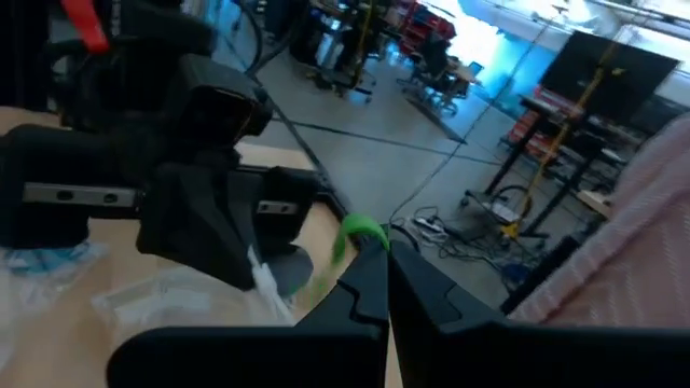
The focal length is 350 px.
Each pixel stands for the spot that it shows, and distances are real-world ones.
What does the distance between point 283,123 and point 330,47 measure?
178.9 cm

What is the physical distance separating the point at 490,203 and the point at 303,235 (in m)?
2.53

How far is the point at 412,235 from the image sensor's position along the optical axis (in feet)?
7.14

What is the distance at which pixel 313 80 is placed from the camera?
165.54 inches

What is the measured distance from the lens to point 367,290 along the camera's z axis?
72 millimetres

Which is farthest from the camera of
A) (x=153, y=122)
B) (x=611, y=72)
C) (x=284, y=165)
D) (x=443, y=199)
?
(x=443, y=199)

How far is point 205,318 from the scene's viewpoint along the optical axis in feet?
1.21

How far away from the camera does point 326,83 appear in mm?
4224

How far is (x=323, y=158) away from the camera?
260.7cm

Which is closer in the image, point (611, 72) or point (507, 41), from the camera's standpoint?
point (611, 72)

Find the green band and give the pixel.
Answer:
[361, 224]

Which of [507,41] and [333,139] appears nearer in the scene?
[333,139]

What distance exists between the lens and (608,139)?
219.9 centimetres

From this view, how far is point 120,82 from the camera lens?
0.798 feet

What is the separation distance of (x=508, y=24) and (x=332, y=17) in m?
2.32

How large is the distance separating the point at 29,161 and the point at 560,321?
1.04m

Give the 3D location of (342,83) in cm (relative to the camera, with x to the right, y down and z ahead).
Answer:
(-7.3, -133.5, 423.0)

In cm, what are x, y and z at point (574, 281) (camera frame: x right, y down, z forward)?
(55.0, 21.4, 84.8)
